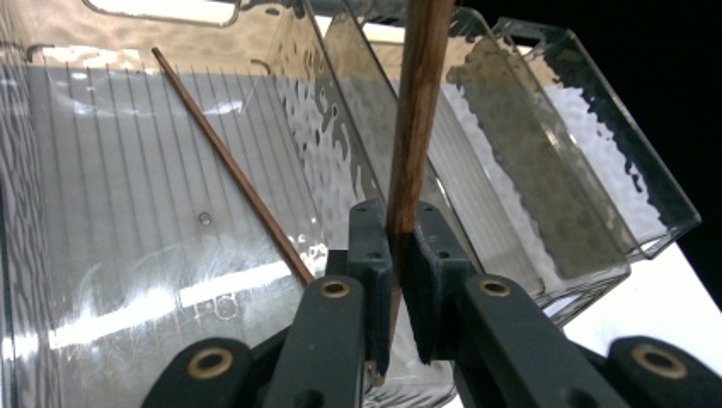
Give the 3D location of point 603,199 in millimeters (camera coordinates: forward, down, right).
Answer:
(311, -3, 208)

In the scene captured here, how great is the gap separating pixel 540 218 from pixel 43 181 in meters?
0.354

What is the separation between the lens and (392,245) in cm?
9.4

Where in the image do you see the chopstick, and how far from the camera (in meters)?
[418, 109], 0.073 meters

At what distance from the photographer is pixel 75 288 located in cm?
17.6

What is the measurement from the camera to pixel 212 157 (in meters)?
0.238

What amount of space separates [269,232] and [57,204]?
11.0cm

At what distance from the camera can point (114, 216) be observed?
0.647 feet

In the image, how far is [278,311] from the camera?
8.52 inches

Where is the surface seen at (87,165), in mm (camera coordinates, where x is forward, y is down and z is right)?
(202, -21, -150)

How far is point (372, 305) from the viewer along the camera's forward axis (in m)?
0.078

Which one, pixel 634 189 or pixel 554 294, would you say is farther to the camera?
pixel 634 189

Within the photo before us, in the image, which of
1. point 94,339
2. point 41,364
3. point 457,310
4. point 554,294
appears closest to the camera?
point 457,310

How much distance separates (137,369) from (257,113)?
17.7cm

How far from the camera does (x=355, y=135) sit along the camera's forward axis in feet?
0.688

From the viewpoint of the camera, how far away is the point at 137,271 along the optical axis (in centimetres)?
19.1

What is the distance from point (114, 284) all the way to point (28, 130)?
8.9 centimetres

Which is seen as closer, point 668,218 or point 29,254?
point 29,254
